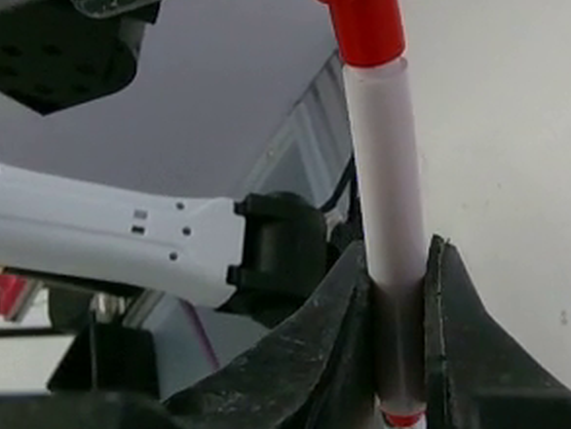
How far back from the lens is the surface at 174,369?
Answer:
Approximately 0.923 m.
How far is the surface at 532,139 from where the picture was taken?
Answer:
0.523 m.
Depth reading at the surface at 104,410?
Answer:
Maybe 0.037 m.
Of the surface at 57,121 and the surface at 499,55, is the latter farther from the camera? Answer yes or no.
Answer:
no
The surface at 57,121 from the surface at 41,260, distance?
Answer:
About 0.351 m.
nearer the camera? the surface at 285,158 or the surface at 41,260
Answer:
That would be the surface at 41,260.
